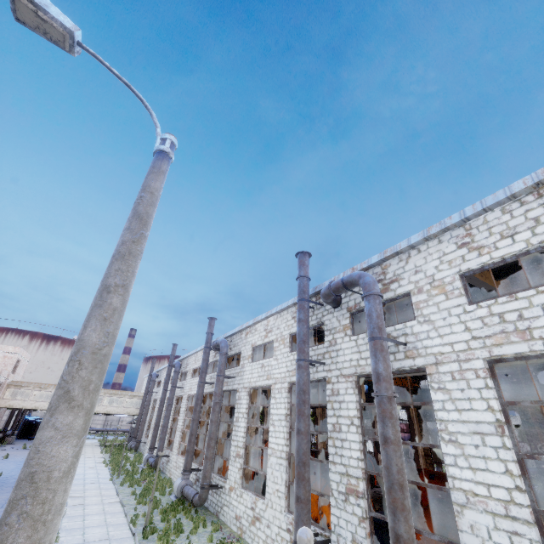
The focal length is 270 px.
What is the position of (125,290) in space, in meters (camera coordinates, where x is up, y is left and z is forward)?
(-0.20, 1.60, 2.98)

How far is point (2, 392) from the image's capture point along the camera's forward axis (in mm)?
38219

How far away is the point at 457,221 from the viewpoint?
8516 millimetres

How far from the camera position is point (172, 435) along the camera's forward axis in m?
30.0

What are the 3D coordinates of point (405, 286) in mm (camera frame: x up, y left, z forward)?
(-504, -4776, 9766)

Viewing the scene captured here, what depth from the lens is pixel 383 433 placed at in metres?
7.52

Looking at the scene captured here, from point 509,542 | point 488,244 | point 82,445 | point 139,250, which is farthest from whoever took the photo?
point 488,244

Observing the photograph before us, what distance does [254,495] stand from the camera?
13852mm

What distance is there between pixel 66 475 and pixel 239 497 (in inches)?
642

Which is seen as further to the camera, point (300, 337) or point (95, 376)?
point (300, 337)

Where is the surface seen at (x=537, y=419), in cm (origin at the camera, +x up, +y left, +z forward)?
(-1018, -1834, 1878)

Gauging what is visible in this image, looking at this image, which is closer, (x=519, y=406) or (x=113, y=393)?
(x=519, y=406)

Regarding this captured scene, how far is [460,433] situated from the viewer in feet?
23.2

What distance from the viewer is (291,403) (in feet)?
44.4

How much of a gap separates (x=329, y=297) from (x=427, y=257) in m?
4.01

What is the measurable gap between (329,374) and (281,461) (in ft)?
16.2

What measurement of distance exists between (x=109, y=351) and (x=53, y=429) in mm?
713

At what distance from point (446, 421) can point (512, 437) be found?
4.54 feet

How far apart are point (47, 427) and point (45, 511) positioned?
22.5 inches

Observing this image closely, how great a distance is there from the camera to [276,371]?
49.8 ft

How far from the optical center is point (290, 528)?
11016 millimetres

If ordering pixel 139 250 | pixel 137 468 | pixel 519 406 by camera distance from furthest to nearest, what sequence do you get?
pixel 137 468, pixel 519 406, pixel 139 250

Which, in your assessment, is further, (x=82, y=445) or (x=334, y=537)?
(x=334, y=537)
